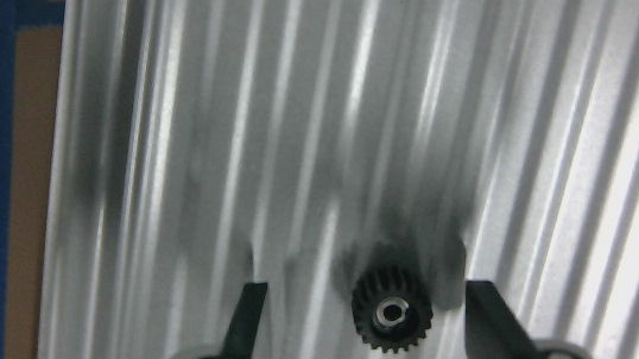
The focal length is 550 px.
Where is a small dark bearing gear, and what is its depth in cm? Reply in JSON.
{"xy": [392, 314], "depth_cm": 15.2}
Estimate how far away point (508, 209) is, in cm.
15.5
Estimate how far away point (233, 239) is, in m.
0.16
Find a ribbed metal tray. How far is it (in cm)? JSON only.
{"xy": [348, 45], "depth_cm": 14.8}
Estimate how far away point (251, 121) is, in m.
0.15
